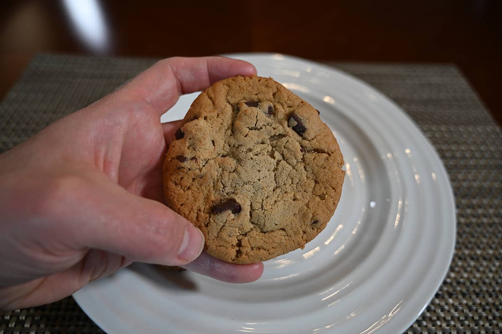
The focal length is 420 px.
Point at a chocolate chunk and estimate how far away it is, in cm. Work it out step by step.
Position in the image: (226, 206)
Opposite edges: (211, 209), (240, 205)
Apparent span = sqrt((240 - 211)^2 + (209 - 205)^2) = 29 px
Actual span: about 1.3 cm
Distance from the camera = focal length * actual span / apparent span = 420 * 1.3 / 29 = 18.8 cm
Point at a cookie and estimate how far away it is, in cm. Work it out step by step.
Position in the image: (253, 170)
Opposite edges: (223, 80), (280, 254)
Apparent span = sqrt((280 - 223)^2 + (254 - 80)^2) = 183 px
Actual span: about 8.9 cm
Distance from the camera = focal length * actual span / apparent span = 420 * 8.9 / 183 = 20.4 cm
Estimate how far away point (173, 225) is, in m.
0.173
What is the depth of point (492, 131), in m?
0.306
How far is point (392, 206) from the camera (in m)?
0.243
